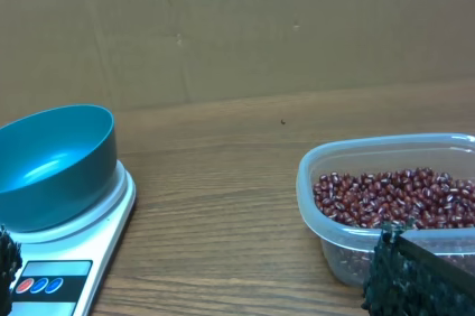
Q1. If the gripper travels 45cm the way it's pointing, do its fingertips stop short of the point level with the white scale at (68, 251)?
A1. no

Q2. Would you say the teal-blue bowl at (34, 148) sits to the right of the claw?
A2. no

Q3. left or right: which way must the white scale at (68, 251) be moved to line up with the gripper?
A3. right

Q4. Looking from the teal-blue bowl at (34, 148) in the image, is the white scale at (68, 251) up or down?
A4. down

